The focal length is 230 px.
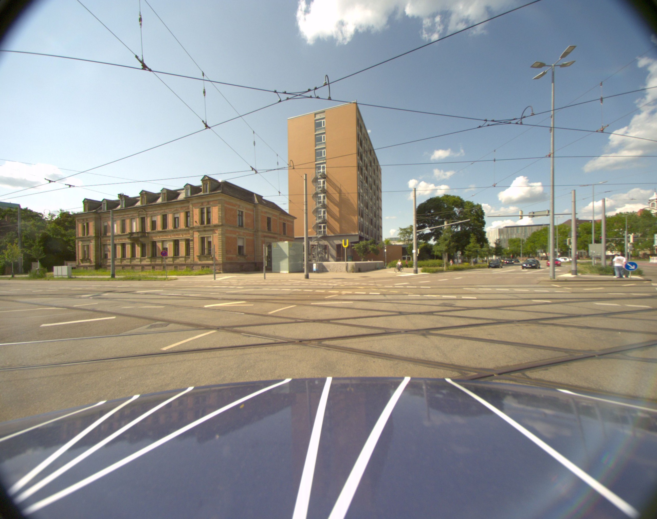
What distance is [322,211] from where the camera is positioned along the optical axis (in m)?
60.7

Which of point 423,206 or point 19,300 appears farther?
point 423,206

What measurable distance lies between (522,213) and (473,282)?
992 cm

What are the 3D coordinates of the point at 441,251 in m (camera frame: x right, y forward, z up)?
(16.60, 34.16, 1.57)

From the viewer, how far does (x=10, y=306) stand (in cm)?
962

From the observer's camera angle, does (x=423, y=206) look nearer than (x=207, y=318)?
No

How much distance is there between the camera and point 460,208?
65.5 meters

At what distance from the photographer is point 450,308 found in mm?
8162

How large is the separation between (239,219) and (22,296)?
78.0 ft

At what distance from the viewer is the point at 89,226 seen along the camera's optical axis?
42.9 metres

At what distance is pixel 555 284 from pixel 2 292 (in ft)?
115

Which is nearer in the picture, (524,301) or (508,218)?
(524,301)

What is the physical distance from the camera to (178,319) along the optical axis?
6.86m

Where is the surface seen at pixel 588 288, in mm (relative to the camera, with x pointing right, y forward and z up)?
(14359, 12797, -1465)

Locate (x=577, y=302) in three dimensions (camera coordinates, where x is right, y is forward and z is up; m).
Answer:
(9.45, 8.79, -1.54)

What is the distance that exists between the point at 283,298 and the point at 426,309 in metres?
5.90

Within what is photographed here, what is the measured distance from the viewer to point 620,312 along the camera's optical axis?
23.3 ft

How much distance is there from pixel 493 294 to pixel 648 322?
5219mm

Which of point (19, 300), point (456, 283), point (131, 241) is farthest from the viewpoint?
point (131, 241)

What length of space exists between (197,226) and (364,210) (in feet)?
130

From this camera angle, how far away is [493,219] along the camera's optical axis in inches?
923

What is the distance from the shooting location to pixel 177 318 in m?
7.01

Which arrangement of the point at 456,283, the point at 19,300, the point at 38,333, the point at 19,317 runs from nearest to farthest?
the point at 38,333 → the point at 19,317 → the point at 19,300 → the point at 456,283
